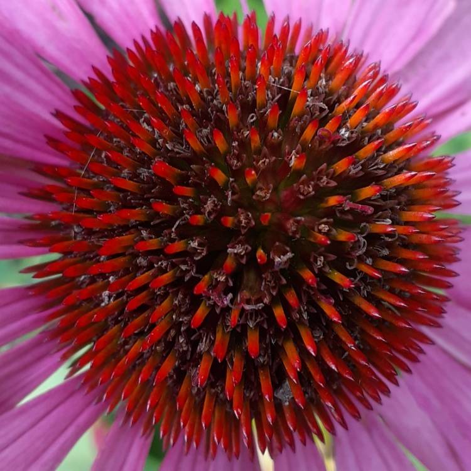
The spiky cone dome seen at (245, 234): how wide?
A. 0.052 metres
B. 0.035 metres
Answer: B.
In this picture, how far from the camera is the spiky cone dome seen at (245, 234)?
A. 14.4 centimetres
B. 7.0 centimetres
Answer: B.
